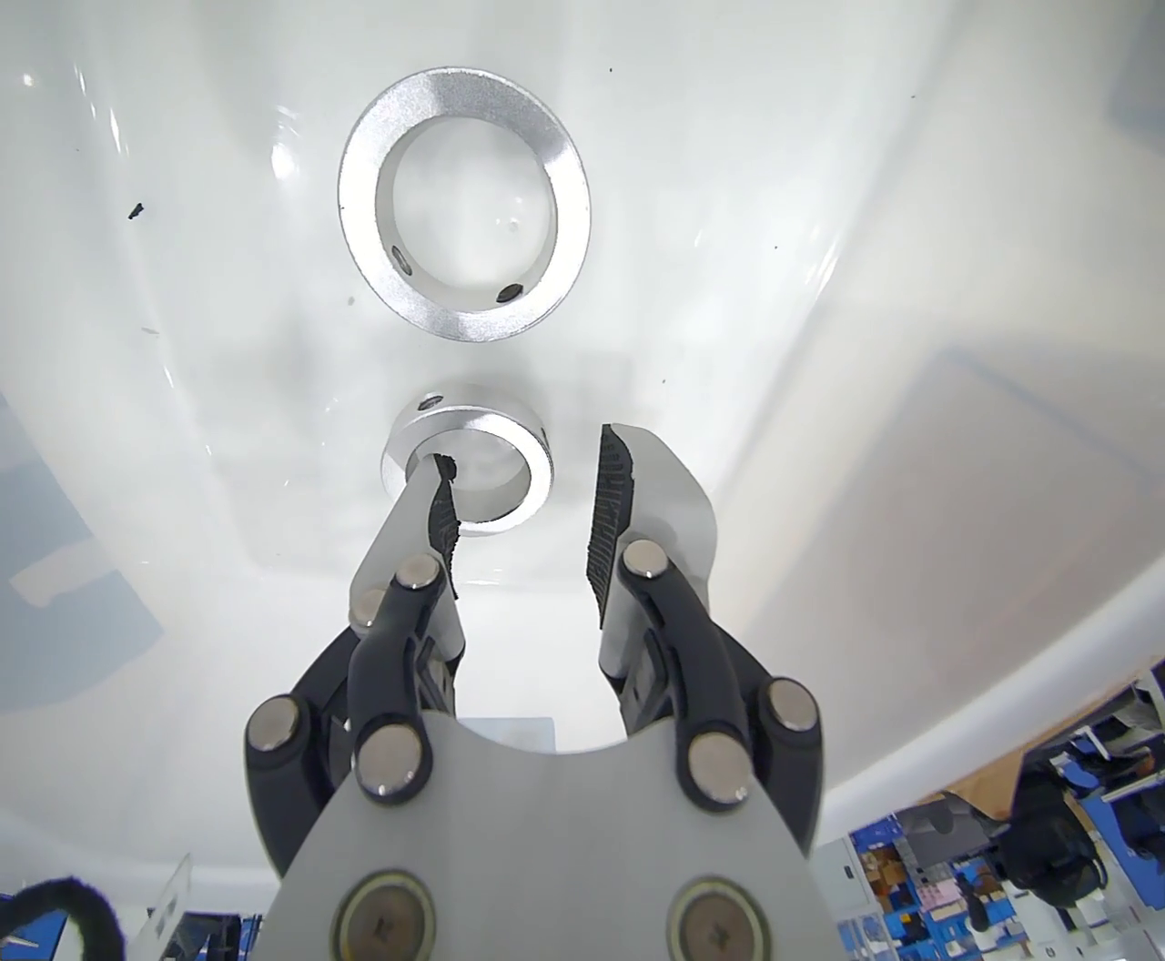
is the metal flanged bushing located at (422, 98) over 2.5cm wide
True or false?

True.

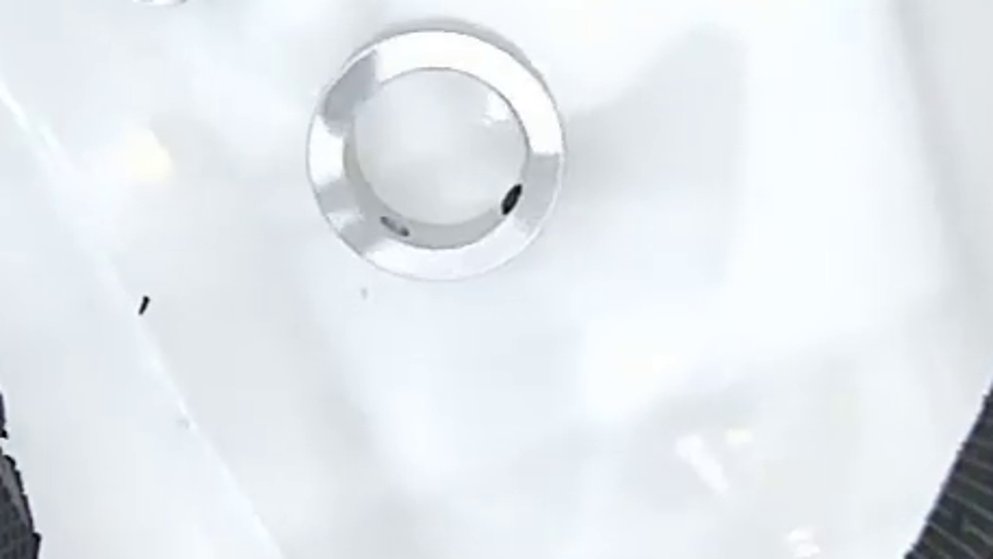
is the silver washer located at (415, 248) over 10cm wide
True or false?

False.

